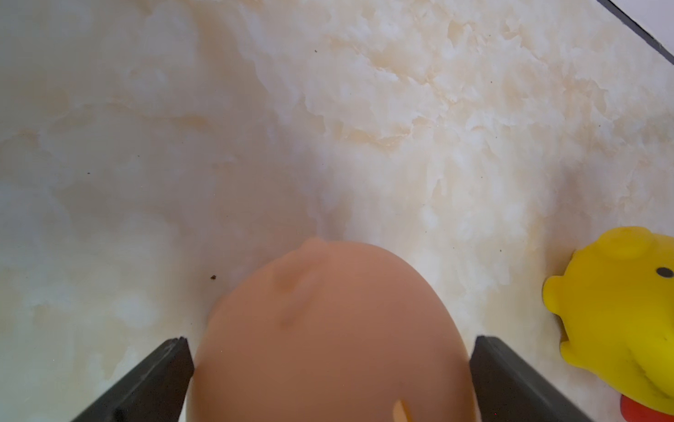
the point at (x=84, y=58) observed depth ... 13 centimeters
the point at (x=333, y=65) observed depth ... 18 centimeters
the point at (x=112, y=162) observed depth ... 13 centimeters
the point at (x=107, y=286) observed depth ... 13 centimeters
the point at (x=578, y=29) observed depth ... 30 centimeters
